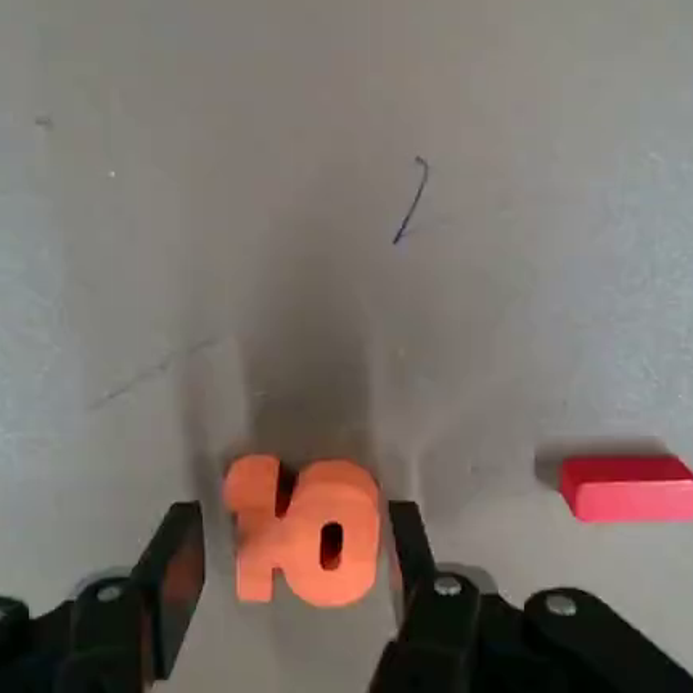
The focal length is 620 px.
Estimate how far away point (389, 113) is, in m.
0.14
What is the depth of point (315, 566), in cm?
15.6
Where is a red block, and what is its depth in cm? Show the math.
Location: (611, 487)
Endpoints: (631, 457), (631, 521)
Size in pixels = 521 − 457 = 64 px
True size ≈ 1.6 cm
Depth = focal length × true size / size in pixels = 620 × 1.6 / 64 = 15.5 cm
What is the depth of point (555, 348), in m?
0.16
